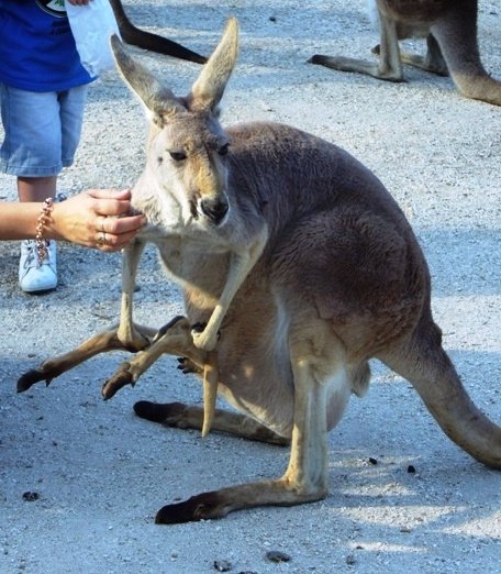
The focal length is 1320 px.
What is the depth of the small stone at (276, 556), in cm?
285.5
